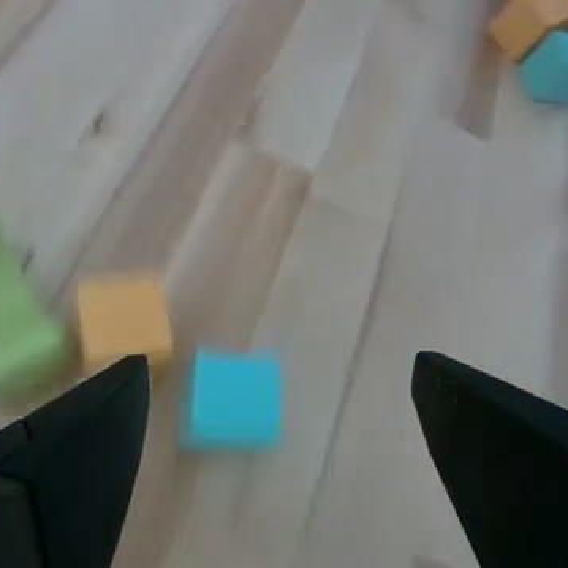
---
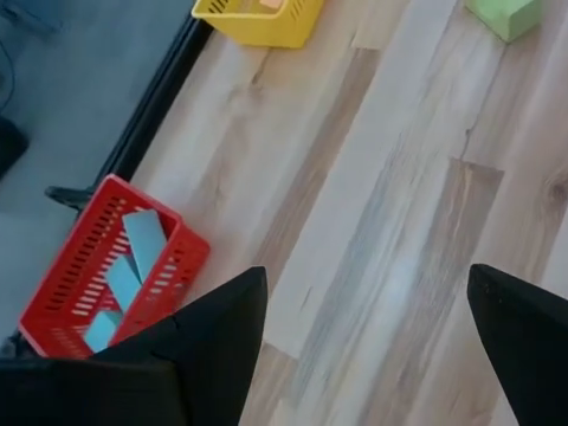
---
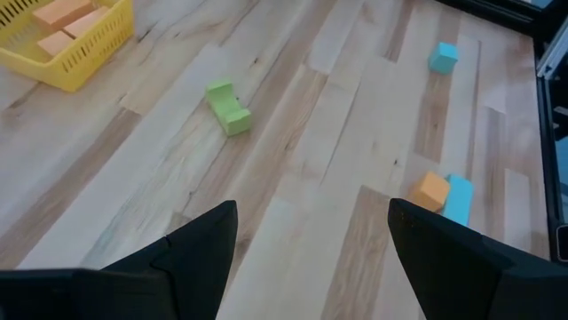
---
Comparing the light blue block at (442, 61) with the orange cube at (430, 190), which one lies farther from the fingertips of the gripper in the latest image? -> The light blue block.
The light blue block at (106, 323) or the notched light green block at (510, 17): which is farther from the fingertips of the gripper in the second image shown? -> The light blue block.
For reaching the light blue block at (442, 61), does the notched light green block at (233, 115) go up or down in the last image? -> Up.
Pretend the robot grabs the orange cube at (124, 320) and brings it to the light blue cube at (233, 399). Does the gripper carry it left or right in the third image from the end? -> Right.
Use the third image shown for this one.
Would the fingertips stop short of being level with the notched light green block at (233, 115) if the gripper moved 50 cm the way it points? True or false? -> False.
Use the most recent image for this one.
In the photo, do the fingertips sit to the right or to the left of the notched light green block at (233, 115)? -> Right.
